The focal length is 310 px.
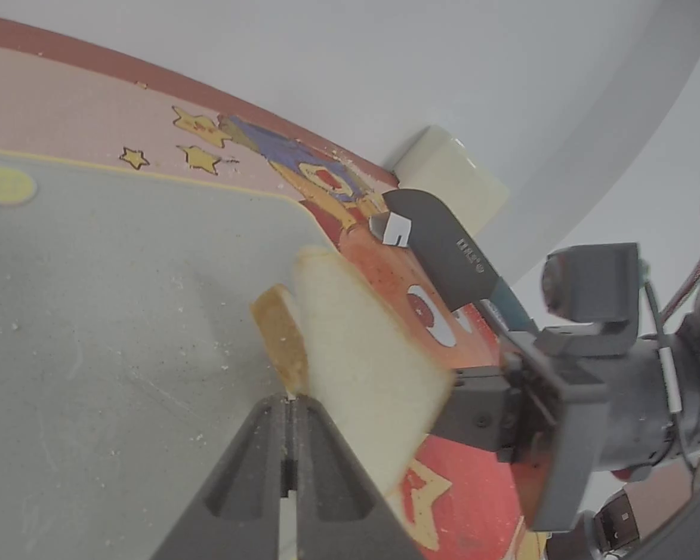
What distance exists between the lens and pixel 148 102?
0.211 meters

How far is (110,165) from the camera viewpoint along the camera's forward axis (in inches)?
5.36

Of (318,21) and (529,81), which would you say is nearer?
(318,21)

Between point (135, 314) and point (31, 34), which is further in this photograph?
point (31, 34)

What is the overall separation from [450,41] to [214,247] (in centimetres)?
64.3

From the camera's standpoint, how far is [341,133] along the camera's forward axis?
1.838 ft

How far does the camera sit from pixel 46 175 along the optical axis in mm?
98

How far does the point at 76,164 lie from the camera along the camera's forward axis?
115 mm

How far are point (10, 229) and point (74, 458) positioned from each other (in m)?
0.091

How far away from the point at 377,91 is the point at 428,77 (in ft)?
0.434

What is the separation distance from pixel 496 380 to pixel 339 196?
28.0 centimetres

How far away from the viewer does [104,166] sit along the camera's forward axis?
0.426 ft

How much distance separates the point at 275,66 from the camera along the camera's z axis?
38.0 centimetres

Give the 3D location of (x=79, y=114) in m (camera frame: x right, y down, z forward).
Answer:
(-0.179, -0.110, 0.139)

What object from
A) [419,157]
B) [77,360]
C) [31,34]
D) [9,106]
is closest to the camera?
[77,360]

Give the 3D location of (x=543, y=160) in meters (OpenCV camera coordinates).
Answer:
(0.875, -0.490, 1.234)

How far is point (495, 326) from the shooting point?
0.420 meters

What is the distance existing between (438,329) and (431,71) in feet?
1.764

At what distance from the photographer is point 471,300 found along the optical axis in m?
0.340

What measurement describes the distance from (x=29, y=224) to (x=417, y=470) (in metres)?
0.219

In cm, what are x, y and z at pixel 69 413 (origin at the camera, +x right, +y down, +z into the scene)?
(-7.9, 4.3, 6.5)

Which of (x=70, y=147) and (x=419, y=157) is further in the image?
(x=419, y=157)

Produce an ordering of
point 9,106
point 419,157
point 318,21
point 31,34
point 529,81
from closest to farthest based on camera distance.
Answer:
1. point 9,106
2. point 31,34
3. point 318,21
4. point 419,157
5. point 529,81
